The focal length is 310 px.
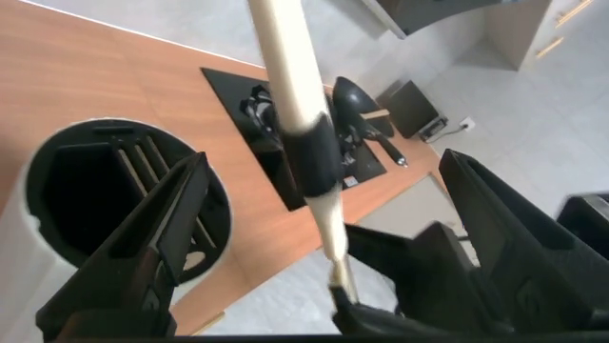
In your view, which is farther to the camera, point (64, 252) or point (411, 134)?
point (411, 134)

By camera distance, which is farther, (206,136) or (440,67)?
(440,67)

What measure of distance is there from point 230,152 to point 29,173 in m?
0.488

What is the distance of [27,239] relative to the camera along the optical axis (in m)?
0.198

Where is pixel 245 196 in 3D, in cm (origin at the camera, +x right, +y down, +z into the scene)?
(-11.7, 4.1, 62.5)

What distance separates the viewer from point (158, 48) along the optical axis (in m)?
0.703

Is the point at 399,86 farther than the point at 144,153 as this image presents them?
Yes

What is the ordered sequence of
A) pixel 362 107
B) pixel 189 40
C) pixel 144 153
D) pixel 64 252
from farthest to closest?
1. pixel 362 107
2. pixel 189 40
3. pixel 144 153
4. pixel 64 252

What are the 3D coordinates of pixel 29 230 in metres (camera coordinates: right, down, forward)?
(-0.174, 0.034, 0.193)

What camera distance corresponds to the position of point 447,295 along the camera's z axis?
0.175 meters

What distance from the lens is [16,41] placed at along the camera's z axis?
0.439 m

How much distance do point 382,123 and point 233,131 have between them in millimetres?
552

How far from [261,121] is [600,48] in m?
1.790

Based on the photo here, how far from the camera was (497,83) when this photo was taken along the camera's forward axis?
1769mm

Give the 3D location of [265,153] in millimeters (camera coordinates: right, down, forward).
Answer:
(-95, -57, 772)

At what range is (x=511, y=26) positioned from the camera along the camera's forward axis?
1360mm

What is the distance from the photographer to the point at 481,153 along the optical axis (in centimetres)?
182.7

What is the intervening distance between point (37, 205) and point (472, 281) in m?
0.260

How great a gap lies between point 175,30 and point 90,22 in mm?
180

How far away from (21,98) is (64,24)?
204 millimetres

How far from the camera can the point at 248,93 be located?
0.857 m

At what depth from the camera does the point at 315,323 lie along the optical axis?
1647 mm

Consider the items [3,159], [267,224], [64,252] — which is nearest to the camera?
[64,252]
